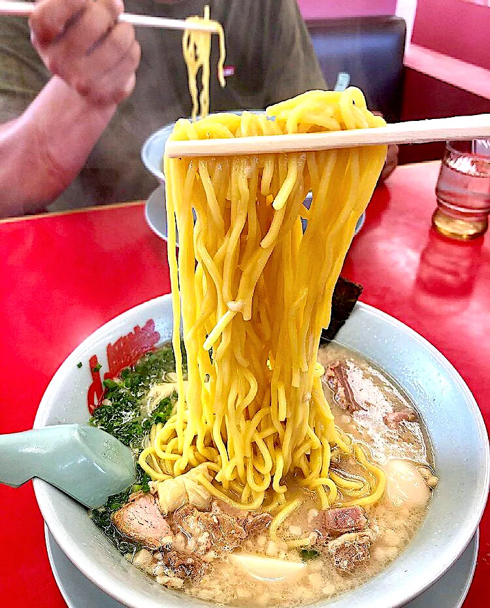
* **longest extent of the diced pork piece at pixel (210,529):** 3.3 centimetres
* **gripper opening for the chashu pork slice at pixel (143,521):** 2.6 centimetres
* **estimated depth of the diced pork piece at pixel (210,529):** 35.1 centimetres
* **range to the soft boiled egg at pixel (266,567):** 33.5 centimetres
